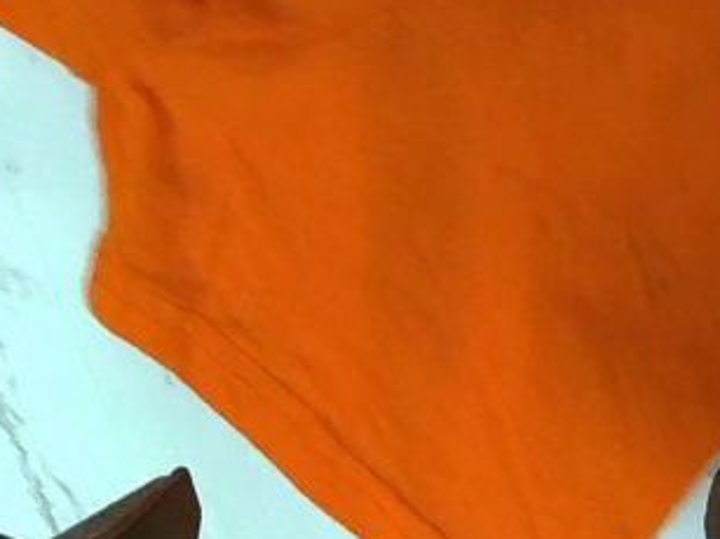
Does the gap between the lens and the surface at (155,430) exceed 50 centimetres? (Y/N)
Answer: N
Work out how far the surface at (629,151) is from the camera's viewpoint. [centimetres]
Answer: 17.1 centimetres
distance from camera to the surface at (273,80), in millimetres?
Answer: 214 millimetres
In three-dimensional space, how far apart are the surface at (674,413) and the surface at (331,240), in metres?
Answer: 0.087 metres
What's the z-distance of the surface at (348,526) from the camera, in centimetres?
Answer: 23.7 centimetres
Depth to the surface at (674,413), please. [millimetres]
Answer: 178 millimetres
